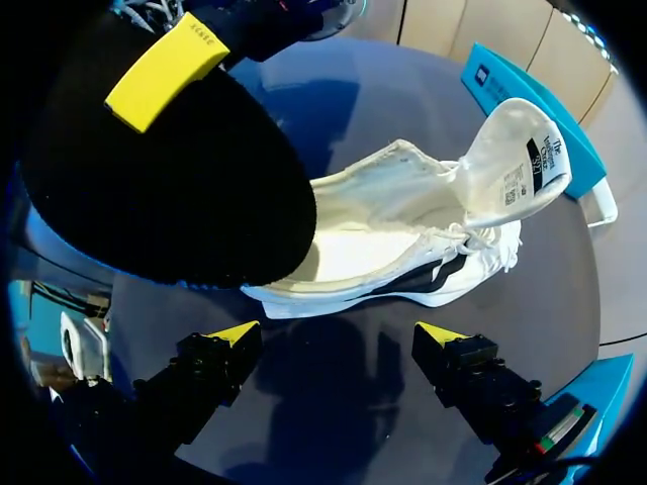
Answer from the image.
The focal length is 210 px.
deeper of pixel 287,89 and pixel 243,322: Pixel 287,89
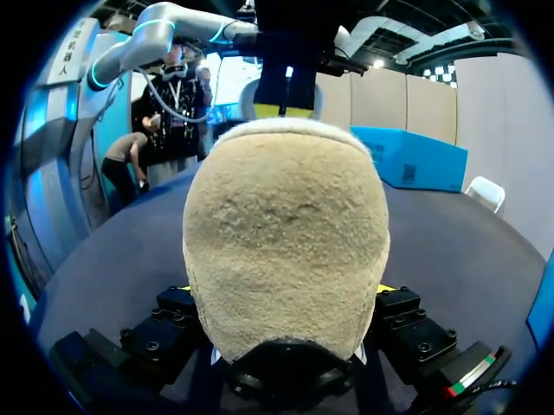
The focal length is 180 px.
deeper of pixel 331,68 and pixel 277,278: Pixel 331,68
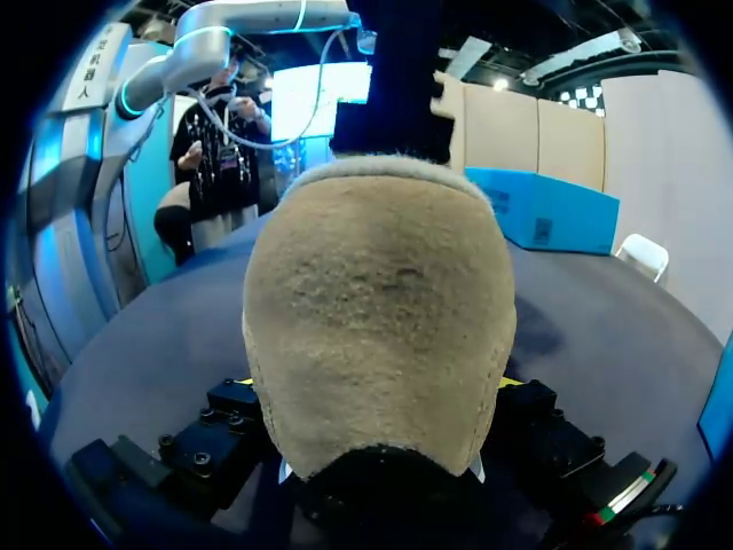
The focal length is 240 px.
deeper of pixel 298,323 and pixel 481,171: Pixel 481,171
